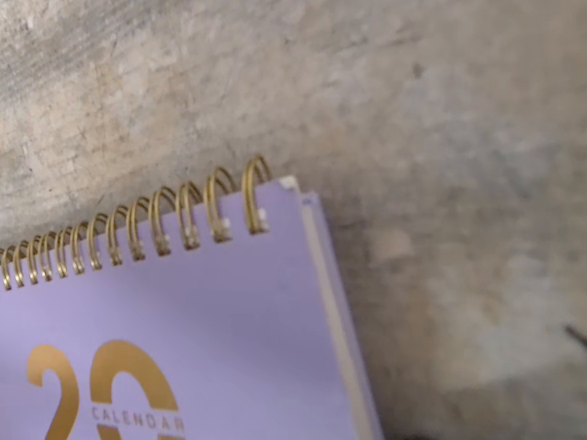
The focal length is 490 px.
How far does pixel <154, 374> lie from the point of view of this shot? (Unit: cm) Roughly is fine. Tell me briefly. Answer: From the viewpoint of this photo, pixel <154, 374> is 11 cm away.
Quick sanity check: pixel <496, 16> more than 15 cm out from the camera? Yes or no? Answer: No
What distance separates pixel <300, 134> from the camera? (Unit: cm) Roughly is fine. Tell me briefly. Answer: Pixel <300, 134> sits 10 cm from the camera.
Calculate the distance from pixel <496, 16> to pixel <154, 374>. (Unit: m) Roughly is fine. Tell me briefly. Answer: The estimated distance from pixel <154, 374> to pixel <496, 16> is 0.09 m.
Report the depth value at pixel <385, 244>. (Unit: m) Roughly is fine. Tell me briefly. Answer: The range from the camera to pixel <385, 244> is 0.10 m.
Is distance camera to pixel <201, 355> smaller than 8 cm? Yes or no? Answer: No
